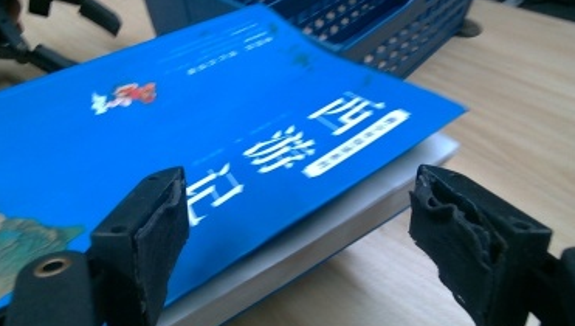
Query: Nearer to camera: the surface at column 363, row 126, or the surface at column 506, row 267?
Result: The surface at column 506, row 267.
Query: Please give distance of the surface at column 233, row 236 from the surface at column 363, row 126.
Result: 3.2 in.
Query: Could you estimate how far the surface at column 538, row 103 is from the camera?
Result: 12.6 in.
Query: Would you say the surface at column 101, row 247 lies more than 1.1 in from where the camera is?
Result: Yes.
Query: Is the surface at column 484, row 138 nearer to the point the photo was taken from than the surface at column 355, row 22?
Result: Yes.
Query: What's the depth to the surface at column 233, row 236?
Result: 5.1 in.
